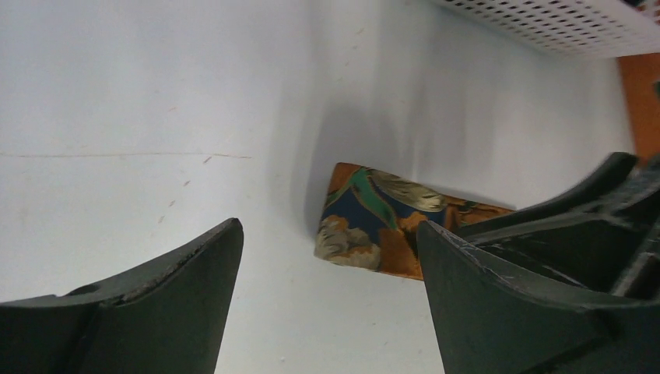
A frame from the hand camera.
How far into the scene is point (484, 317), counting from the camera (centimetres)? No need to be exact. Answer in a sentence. The camera is separated from point (484, 317) by 8 cm.
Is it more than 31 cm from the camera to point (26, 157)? no
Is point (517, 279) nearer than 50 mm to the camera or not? no
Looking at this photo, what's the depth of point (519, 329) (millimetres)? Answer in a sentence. The camera sees point (519, 329) at a depth of 68 mm.
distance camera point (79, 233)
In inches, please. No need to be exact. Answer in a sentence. The camera sees point (79, 233) at a depth of 7 in.
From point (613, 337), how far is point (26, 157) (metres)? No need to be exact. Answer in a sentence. The distance from point (613, 337) to point (26, 157) is 0.25 m.
